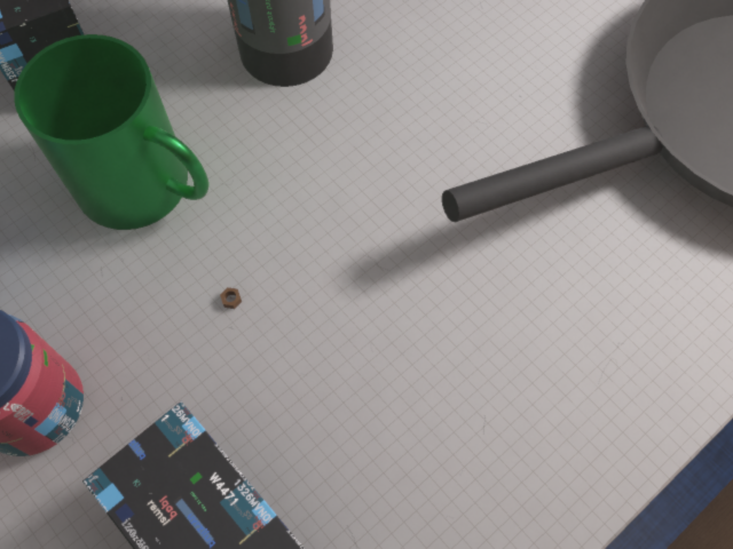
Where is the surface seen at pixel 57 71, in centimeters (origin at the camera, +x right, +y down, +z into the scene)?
(-20.4, -13.4, 54.6)

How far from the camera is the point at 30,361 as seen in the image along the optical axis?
1.524 feet

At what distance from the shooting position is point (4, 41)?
1.890 feet

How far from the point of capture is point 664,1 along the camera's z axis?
2.108 ft

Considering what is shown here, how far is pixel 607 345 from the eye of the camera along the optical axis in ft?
1.837

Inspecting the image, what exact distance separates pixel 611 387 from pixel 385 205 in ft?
0.675

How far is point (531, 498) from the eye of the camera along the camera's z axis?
51.8 cm

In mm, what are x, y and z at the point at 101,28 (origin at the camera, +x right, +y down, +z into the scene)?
(-218, -203, 678)

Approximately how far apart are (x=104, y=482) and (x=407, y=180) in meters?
0.302

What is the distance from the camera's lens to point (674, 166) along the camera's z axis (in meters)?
0.604

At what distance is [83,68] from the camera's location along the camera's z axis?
0.555 meters

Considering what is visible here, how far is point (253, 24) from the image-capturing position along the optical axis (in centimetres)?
59.2

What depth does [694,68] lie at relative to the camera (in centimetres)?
65.2

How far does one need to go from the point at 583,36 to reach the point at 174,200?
0.356m

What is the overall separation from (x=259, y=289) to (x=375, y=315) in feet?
0.275

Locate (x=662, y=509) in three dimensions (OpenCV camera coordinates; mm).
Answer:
(456, 362, 1252)

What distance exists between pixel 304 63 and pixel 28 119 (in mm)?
210
